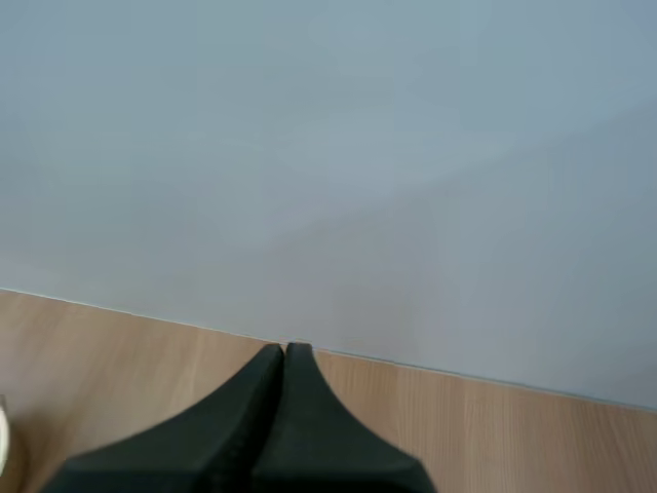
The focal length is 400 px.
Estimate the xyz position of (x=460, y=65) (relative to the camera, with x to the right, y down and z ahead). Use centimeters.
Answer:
(6.2, -8.8, 18.8)

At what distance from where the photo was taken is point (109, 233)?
37.1 cm

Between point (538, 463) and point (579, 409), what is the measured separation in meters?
0.09

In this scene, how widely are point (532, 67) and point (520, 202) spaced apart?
9.1 cm

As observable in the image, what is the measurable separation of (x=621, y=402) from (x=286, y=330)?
0.41 m

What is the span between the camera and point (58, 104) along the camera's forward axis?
252 millimetres

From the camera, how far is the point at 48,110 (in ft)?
0.85

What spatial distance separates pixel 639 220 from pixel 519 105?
11.9 centimetres

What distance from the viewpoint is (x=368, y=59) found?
0.635ft

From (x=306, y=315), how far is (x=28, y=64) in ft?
1.04

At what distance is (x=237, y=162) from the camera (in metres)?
0.27

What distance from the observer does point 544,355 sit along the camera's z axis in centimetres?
42.0

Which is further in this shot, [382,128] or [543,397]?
[543,397]

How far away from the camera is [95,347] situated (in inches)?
20.46

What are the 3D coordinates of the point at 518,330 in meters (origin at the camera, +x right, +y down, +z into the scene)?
(0.182, 0.077, 0.384)

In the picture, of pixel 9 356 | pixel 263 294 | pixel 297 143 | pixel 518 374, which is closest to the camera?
pixel 297 143

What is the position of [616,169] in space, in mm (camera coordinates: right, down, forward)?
(158, -45, 218)

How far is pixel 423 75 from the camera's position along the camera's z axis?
7.70 inches

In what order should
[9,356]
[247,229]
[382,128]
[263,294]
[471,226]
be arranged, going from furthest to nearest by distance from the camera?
[9,356], [263,294], [247,229], [471,226], [382,128]

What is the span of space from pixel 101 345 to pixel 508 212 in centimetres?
51.8

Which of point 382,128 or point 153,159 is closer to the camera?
point 382,128

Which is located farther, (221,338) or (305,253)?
(221,338)

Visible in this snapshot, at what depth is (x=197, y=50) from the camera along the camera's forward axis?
207mm
